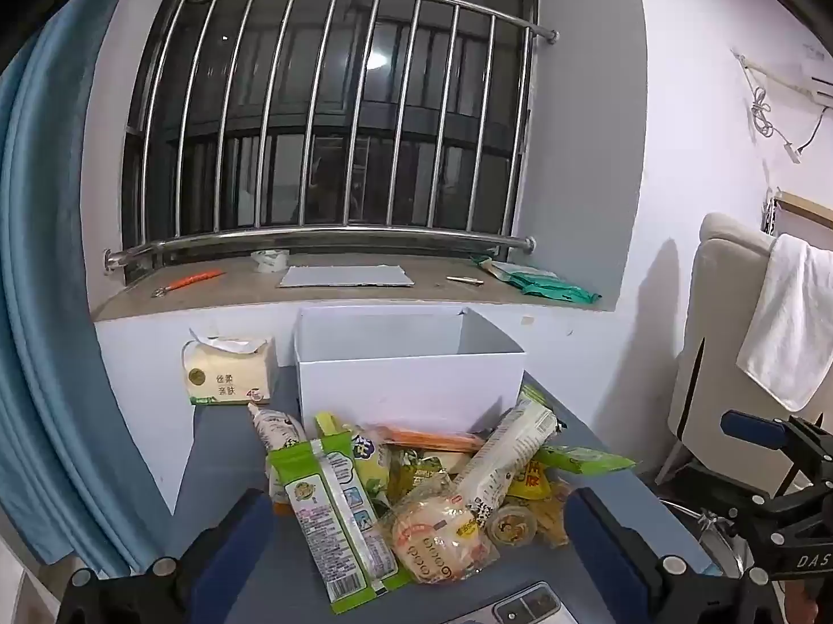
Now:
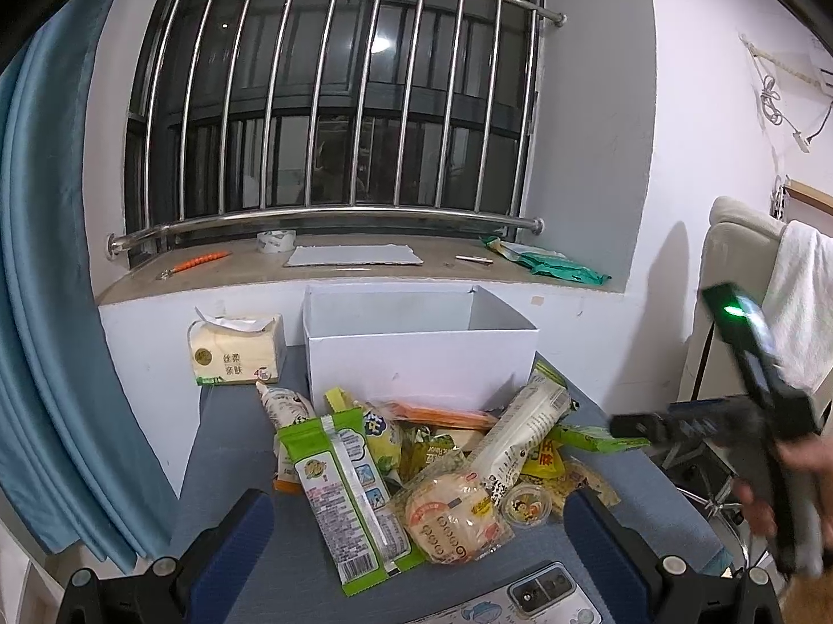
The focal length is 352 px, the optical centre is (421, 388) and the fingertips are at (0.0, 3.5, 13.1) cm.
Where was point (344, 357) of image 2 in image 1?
[334, 380]
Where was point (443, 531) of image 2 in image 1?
[428, 552]
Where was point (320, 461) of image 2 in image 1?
[309, 483]
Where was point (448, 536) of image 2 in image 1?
[434, 557]
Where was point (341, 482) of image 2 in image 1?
[329, 504]
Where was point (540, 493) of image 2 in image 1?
[525, 514]
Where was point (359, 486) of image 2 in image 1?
[347, 508]
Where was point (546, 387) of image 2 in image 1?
[532, 410]
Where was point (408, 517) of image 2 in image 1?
[395, 538]
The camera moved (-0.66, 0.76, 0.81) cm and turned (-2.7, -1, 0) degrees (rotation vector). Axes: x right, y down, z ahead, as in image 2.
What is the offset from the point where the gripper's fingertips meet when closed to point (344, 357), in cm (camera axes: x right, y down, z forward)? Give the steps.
In image 1: (334, 380)
Lens distortion: small
Without the rotation = (334, 380) rotated by (2.7, 1, 0) degrees = (340, 363)
Parallax in y = 363 − 357 = 6 px, too small to triangulate
Depth ≈ 36.5 cm
Right of the camera = (x − centre x) × depth / focal length = (344 − 421) × 36.5 / 352 = -8.0 cm
Down from the camera = (y − centre y) × depth / focal length = (357 − 388) × 36.5 / 352 = -3.2 cm
From the fingertips = (right, down, depth) − fingertips = (-8.0, -3.2, 36.5) − (0.0, 3.5, 13.1) = (-8.0, -6.7, 23.4) cm
Between the fingers? no
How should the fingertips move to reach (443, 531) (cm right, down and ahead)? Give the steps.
In image 1: (428, 552)
Lens distortion: small
Without the rotation = (428, 552) rotated by (2.7, 1, 0) degrees = (434, 532)
Parallax in x = 434 − 443 = -9 px, too small to triangulate
Depth ≈ 26.6 cm
Right of the camera ≈ 1.7 cm
Down from the camera ≈ 11.5 cm
From the fingertips = (right, down, depth) − fingertips = (1.7, 11.5, 26.6) − (0.0, 3.5, 13.1) = (1.7, 8.0, 13.5) cm
Between the fingers? no
